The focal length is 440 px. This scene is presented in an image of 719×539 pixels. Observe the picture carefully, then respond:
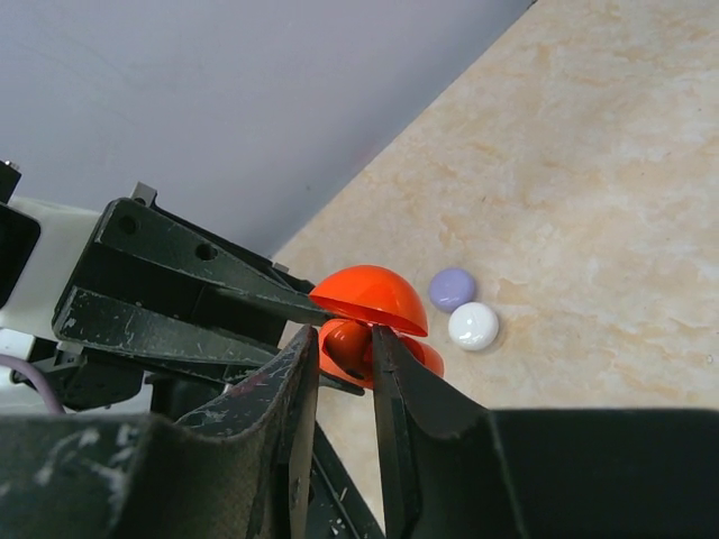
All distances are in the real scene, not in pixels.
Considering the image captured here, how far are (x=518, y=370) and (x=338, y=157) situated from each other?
0.467 meters

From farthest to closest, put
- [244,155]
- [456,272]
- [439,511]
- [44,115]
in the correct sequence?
[244,155]
[44,115]
[456,272]
[439,511]

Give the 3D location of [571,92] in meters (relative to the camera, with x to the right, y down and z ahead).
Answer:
(0.265, -0.226, 0.546)

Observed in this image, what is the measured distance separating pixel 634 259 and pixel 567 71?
30.2cm

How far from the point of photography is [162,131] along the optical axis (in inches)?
22.52

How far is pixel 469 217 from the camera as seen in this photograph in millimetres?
524

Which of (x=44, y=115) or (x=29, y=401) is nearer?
(x=29, y=401)

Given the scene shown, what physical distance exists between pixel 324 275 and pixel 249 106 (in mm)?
259

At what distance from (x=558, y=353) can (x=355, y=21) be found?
0.523 meters

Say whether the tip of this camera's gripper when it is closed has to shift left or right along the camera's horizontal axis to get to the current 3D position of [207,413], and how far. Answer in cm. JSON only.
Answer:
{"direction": "left", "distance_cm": 2.3}

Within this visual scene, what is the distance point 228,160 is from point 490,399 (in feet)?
1.573

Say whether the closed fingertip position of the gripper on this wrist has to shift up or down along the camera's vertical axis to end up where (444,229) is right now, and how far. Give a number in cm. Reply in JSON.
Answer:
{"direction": "up", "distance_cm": 7.3}

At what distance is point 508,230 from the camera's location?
19.14 inches

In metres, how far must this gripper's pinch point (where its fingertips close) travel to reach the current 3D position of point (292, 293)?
0.039

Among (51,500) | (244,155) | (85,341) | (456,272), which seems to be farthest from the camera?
(244,155)

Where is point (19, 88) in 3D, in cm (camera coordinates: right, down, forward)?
(-37.1, -20.2, 47.6)

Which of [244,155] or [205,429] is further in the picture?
[244,155]

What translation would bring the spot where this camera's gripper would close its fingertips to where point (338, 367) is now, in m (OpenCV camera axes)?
(-0.004, 0.013, 0.008)

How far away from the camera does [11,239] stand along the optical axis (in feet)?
0.564

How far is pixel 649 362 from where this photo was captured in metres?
0.352

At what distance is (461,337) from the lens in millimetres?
425

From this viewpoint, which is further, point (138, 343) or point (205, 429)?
point (138, 343)

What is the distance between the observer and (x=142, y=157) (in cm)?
57.6

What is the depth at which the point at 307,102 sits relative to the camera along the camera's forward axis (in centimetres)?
65.2

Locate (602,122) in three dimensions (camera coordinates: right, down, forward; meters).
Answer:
(0.277, -0.171, 0.497)

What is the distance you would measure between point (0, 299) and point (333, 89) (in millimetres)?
574

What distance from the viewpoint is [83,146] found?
0.536 metres
